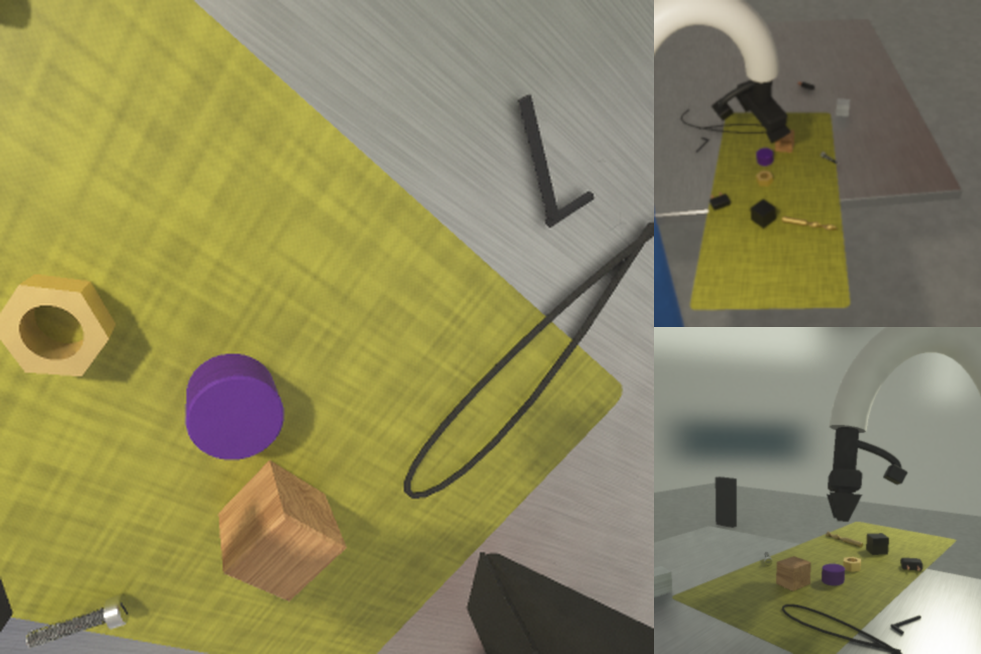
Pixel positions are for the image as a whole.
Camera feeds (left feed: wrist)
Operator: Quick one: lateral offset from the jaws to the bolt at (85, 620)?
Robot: 3.9 inches left
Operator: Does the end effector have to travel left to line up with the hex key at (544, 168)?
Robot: no
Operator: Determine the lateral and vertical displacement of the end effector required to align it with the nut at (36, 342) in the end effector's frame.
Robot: 3.2 inches left / 1.2 inches up
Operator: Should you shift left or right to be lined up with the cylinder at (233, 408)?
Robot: left
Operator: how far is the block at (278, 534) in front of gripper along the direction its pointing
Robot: 2.9 inches
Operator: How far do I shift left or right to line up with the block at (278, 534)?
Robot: 0.2 inches right
